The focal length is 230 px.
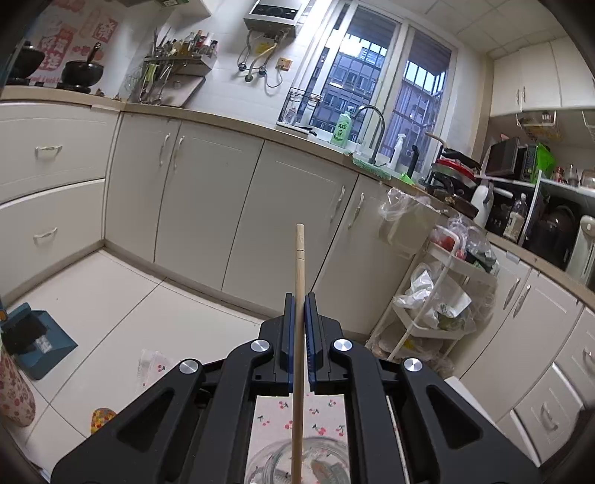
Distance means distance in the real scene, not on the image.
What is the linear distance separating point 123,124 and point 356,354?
48.09 inches

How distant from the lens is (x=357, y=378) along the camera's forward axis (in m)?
0.058

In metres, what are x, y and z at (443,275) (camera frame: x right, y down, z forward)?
(0.508, 0.113, 0.666)

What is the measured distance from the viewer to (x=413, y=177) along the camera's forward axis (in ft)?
4.552

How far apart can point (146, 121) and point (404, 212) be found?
1.110 metres

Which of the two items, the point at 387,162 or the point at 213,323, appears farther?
the point at 387,162

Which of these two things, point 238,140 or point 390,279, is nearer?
point 238,140

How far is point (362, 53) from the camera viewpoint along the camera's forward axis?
1183 mm

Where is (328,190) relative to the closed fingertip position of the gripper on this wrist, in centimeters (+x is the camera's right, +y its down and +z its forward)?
(12.1, -23.0, 70.0)

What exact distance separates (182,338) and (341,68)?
1793mm

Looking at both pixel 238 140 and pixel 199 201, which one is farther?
pixel 199 201

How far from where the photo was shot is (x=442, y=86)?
3.977 feet

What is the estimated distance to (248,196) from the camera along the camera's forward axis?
2.792ft

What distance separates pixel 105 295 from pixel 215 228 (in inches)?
23.37

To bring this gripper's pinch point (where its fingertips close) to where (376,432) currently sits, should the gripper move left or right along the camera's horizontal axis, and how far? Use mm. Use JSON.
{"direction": "right", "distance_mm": 20}

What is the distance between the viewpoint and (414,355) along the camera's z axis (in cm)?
80.3

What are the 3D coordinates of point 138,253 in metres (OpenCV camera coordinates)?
(-0.786, 0.055, 0.953)

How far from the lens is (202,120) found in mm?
755

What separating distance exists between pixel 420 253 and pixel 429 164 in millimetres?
902

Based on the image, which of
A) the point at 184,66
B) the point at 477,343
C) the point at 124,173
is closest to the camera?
the point at 477,343

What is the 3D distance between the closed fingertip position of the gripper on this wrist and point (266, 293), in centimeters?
88.5

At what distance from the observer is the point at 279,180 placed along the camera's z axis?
82.8 centimetres

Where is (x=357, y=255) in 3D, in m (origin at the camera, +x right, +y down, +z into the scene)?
(0.248, 0.053, 0.895)

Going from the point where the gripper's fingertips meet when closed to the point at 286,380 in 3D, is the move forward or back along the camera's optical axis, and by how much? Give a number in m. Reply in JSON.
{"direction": "back", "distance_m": 0.065}

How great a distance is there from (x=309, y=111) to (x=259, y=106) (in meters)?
0.321

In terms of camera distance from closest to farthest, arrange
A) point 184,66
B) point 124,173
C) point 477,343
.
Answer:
1. point 477,343
2. point 124,173
3. point 184,66

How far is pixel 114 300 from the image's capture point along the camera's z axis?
0.717m
